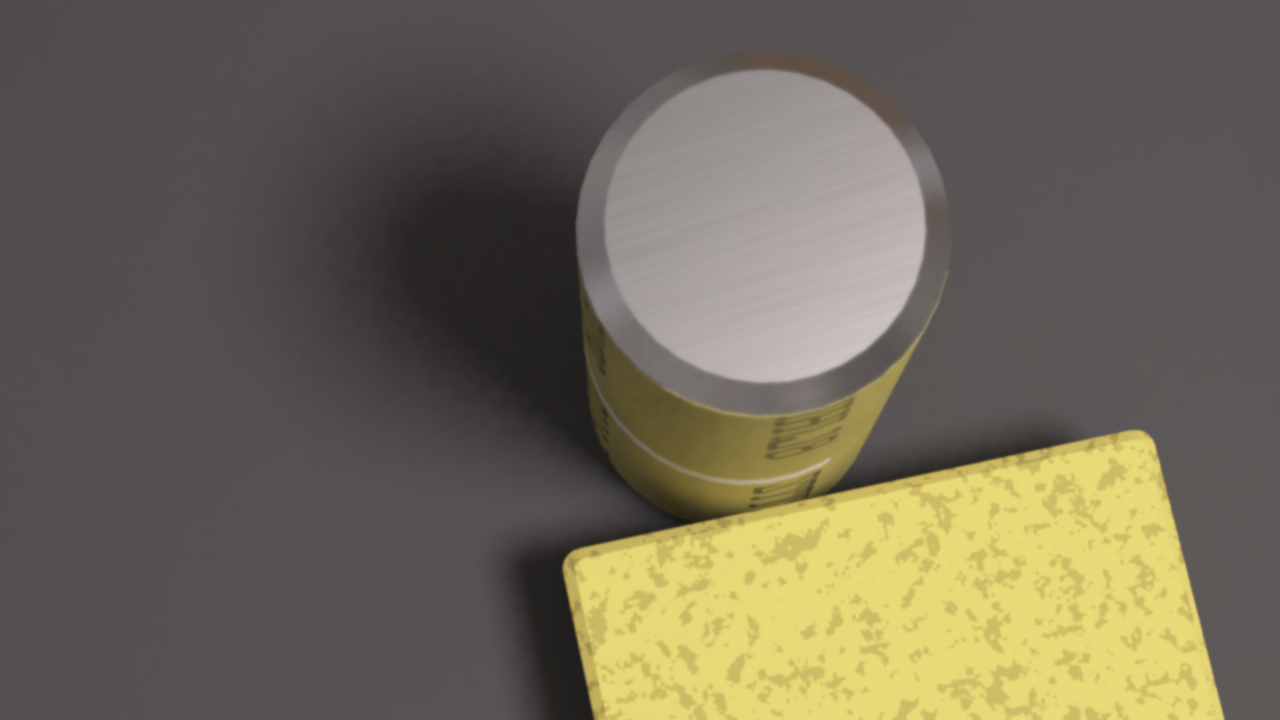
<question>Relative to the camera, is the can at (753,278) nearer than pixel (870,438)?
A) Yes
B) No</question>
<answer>A)</answer>
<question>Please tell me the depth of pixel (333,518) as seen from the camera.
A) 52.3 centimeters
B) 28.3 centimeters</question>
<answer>A)</answer>
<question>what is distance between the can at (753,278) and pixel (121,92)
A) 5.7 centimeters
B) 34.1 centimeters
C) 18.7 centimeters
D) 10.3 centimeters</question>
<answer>C)</answer>
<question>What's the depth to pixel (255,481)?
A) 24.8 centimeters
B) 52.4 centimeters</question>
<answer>B)</answer>
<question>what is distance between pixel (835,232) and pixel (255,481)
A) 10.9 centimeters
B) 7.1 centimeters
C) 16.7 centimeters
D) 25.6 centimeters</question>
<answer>C)</answer>
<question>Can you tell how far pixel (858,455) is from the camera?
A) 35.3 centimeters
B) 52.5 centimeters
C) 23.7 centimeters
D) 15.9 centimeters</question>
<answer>B)</answer>
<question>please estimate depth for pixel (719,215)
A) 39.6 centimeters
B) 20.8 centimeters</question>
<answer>A)</answer>
